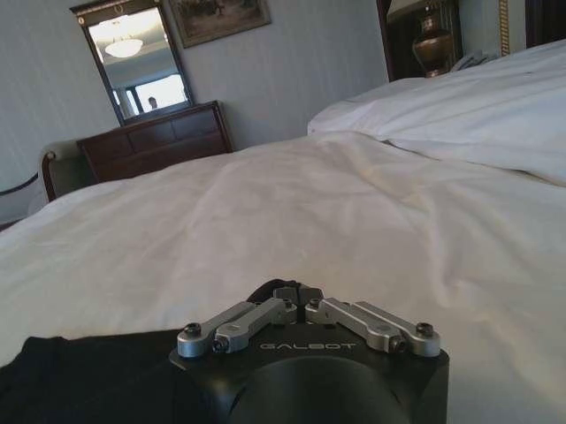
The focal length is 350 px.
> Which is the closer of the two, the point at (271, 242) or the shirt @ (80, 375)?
The shirt @ (80, 375) is nearer.
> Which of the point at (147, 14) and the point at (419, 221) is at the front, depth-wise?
Pretty sure it's the point at (419, 221).
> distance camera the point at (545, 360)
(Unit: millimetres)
Looks like 156 mm.
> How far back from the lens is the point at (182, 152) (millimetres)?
Depth: 2777 mm.
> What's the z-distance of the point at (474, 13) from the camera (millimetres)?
1851 mm.
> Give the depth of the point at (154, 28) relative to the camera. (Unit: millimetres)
It's 2879 mm away.
